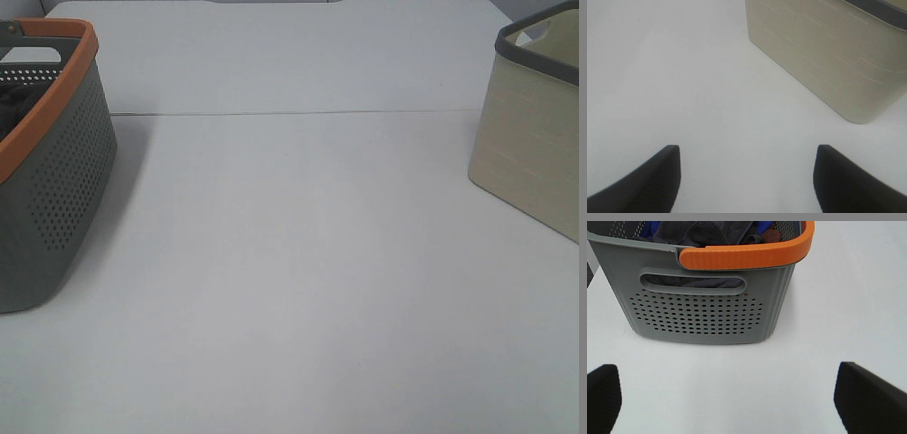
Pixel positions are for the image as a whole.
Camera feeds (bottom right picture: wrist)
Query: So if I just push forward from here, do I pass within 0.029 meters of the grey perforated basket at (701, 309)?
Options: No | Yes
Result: No
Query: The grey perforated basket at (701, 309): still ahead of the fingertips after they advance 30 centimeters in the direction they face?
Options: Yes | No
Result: No
